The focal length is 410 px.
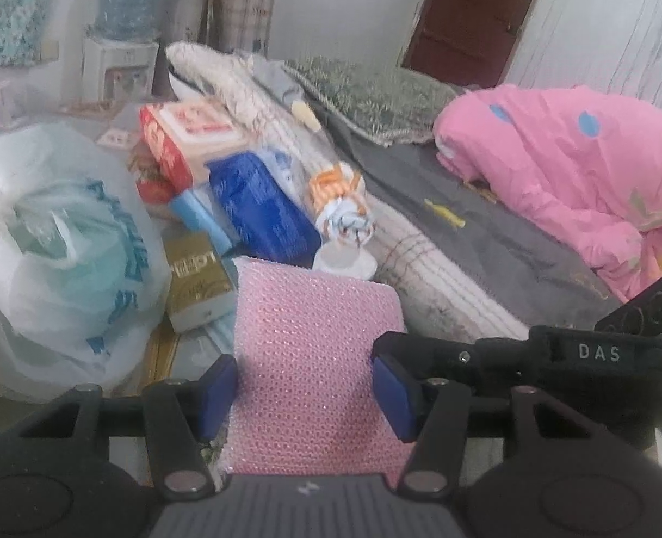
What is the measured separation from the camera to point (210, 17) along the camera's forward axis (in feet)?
5.032

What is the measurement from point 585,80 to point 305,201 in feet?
8.037

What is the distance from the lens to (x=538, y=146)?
0.632 m

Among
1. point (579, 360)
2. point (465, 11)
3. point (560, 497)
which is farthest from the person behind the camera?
point (465, 11)

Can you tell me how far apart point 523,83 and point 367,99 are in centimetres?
212.8

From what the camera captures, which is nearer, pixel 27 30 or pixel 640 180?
pixel 640 180

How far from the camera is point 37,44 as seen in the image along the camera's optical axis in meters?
1.185

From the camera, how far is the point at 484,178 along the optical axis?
2.113 ft

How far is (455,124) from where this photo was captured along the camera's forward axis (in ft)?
2.039

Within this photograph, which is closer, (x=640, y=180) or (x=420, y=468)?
(x=420, y=468)

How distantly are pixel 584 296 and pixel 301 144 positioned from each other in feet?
1.389

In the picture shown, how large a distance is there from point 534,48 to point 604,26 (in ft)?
1.699

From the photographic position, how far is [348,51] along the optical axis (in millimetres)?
2290

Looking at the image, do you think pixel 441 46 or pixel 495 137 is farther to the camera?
pixel 441 46

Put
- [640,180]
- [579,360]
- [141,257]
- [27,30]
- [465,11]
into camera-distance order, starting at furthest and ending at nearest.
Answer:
[465,11], [27,30], [640,180], [141,257], [579,360]

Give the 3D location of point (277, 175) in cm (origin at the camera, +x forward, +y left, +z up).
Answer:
(36.9, 4.9, 8.6)

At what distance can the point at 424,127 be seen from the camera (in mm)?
728

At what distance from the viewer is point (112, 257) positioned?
0.226 m

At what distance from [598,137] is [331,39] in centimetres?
196.0

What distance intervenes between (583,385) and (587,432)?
0.088m

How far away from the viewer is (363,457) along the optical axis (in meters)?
0.146

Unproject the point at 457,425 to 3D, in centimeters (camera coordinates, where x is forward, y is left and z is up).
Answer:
(8.0, -2.7, -3.3)

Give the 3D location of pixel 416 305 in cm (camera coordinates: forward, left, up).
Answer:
(36.3, -7.7, -3.3)
